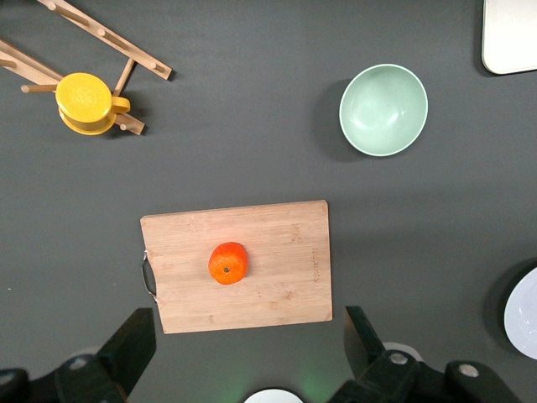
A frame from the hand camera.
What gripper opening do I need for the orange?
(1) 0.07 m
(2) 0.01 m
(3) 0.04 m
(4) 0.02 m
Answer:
(1)
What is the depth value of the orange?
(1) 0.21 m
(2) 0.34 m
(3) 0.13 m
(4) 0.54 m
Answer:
(4)
